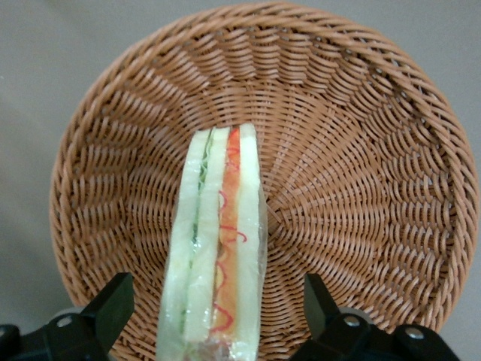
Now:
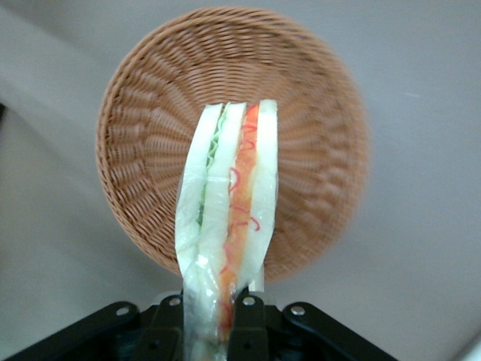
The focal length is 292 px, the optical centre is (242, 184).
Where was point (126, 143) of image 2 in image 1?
[105, 173]
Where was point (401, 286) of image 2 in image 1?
out of view
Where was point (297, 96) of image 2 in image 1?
[368, 158]
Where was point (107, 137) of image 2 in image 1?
[76, 162]
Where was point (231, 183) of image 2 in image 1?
moved
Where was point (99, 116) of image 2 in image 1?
[69, 129]
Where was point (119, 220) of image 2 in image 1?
[72, 292]
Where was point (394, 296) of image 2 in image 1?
out of view
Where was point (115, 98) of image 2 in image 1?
[101, 106]
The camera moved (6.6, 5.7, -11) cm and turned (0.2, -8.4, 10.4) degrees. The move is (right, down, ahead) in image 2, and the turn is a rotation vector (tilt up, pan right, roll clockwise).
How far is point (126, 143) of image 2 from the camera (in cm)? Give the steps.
Match in image 1: (105, 173)
Lens distortion: small
Without the rotation = (105, 173) rotated by (-0.2, 8.4, -10.4) degrees = (154, 194)
Parallax in y = 194 − 143 = 51 px
Pixels from centre = 194 − 184 = 10 px
Depth = (focal length × move down − pixels from centre × move ahead) ÷ parallax = (292 × 5.7 − 10 × (-11)) ÷ 51 = (1664.4 − (-110)) ÷ 51 = 1774.4 ÷ 51 = 34.8 cm
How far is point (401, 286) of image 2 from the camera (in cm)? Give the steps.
Match in image 1: out of view, so can't triangulate
Depth by eye ≈ 35.8 cm
